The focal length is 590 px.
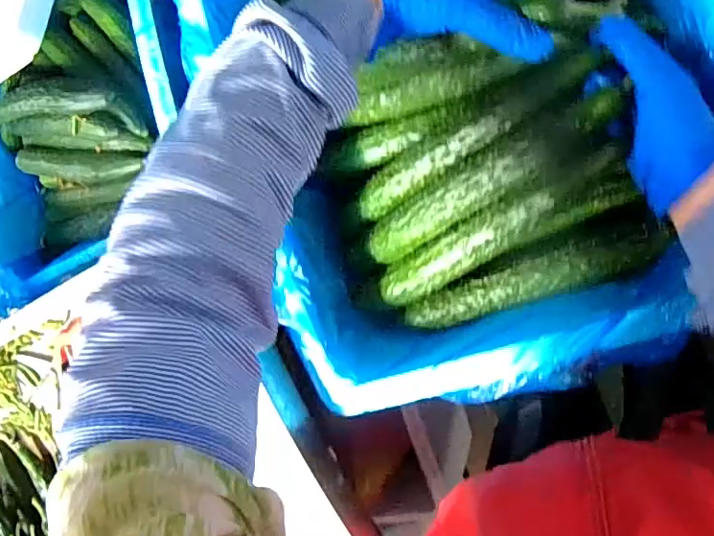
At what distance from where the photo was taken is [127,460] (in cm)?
20.0

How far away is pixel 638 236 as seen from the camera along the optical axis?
398 millimetres

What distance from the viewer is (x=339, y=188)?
1.659 feet

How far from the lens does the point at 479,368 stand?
16.64 inches

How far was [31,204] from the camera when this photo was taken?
2.482 ft

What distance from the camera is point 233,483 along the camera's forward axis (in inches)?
8.64

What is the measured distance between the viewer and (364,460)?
0.895 meters

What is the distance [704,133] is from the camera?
287mm

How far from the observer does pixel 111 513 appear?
0.185 m
